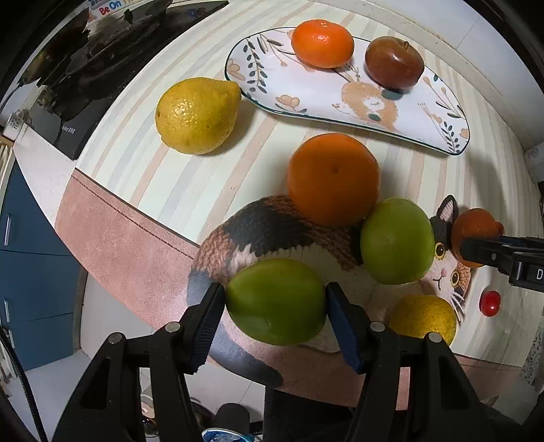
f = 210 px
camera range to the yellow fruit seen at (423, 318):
0.102 meters.
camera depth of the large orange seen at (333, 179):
0.111 meters.
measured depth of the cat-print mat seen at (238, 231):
0.155 meters.
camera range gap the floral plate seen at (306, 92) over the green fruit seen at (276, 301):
0.064 meters.
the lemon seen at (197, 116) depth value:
0.113 meters.
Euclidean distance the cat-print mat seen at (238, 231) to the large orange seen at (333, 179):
0.080 meters.
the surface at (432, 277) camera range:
0.148 meters.
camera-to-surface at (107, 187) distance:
0.162 meters.
